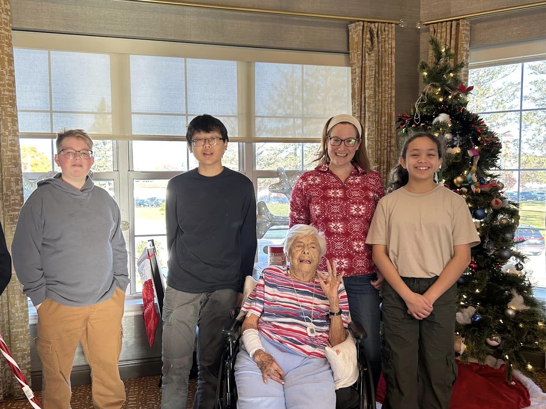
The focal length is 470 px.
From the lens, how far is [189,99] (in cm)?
332

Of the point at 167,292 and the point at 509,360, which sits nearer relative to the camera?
the point at 167,292

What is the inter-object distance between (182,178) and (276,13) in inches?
65.8

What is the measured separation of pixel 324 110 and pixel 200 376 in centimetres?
222

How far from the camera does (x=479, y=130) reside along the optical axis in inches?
117

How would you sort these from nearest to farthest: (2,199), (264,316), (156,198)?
(264,316) < (2,199) < (156,198)

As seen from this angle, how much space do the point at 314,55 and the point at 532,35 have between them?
60.9 inches

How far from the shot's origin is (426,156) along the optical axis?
230 cm

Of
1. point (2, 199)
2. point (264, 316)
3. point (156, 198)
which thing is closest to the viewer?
point (264, 316)

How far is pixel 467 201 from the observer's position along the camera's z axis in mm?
3008

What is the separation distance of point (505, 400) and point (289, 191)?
6.44 ft

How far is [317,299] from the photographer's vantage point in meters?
2.20

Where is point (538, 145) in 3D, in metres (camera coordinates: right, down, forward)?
(1.99, -0.44, 3.60)

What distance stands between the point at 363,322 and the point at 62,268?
1529mm

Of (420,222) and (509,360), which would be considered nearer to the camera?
(420,222)

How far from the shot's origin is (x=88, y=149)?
7.54 ft

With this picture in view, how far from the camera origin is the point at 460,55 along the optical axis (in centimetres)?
356

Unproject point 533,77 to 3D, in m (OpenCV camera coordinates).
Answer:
(1.93, -0.95, 3.58)

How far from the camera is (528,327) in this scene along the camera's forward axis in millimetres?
2942

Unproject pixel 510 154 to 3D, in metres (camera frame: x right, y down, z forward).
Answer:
(1.83, -0.39, 3.70)

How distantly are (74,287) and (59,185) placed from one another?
1.66 feet

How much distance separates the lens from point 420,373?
240cm
